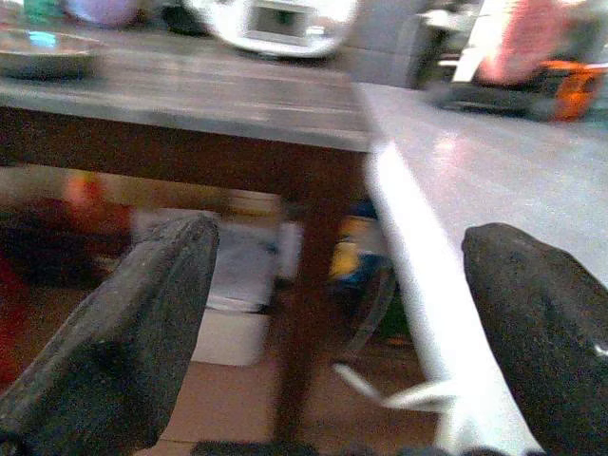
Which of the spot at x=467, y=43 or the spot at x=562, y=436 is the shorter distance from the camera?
The spot at x=562, y=436.
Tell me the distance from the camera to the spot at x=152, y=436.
About 6.8 centimeters.
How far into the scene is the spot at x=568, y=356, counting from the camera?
About 6.3 centimeters.
